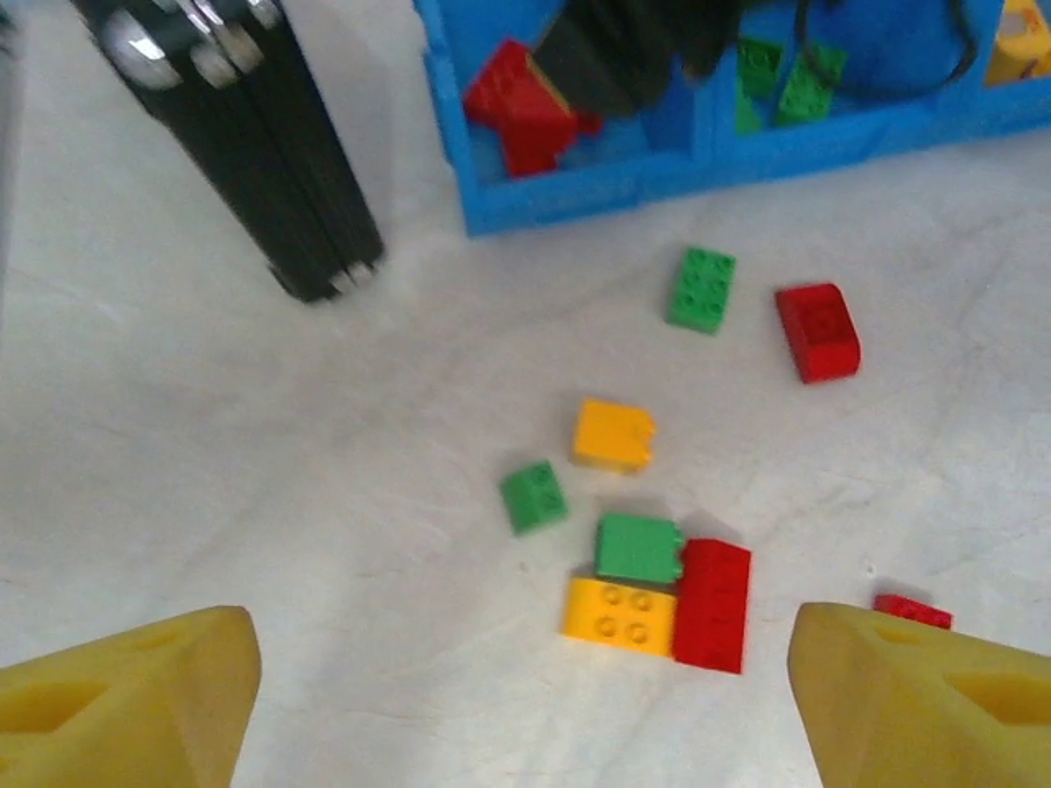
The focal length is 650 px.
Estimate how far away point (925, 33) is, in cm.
38.2
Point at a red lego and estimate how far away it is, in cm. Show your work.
Position in the image: (815, 319)
Edge pixels: (806, 288), (836, 379)
Apparent size = √((836 − 806)² + (379 − 288)²) = 96 px
Real size ≈ 5.8 cm
Depth = focal length × real size / apparent size = 650 × 5.8 / 96 = 39.3 cm
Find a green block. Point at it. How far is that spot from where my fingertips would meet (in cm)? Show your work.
Where the fingertips would meet: at (521, 640), depth ≈ 9.3 cm
Green block: at (636, 549), depth ≈ 33.7 cm
Ahead = object depth − fingertip depth = 33.7 − 9.3 = 24.4 cm
Right of the fingertips ≈ 6.2 cm
Down from the fingertips ≈ 4.5 cm
Distance = √(ahead² + right² + down²) = √(24.4² + 6.2² + 4.5²) = 25.6 cm
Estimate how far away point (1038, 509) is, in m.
0.36
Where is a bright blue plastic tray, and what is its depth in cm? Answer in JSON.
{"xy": [680, 148], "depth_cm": 38.4}
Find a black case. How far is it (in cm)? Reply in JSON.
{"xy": [217, 69], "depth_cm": 24.2}
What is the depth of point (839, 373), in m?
0.38
